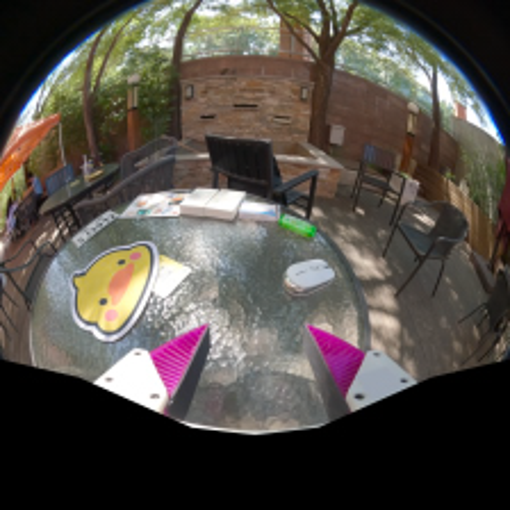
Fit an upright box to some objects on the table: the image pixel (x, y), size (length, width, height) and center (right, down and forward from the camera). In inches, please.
white computer mouse: [303, 276], [3.7, 2.2, 0.8], [3.7, 1.6, 13.6] in

